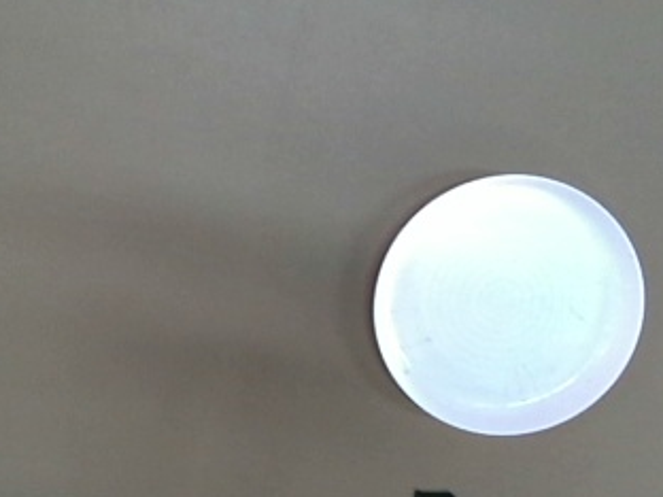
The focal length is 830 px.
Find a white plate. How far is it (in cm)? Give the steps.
Position in the image: (508, 294)
Edge pixels: (375, 304), (642, 304)
Apparent size = 642 - 375 = 267 px
True size ≈ 18.8 cm
Distance from the camera = focal length · true size / apparent size = 830 · 18.8 / 267 = 58.4 cm
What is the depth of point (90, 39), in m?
0.570
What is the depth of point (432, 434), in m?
0.605
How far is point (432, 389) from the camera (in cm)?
59.1
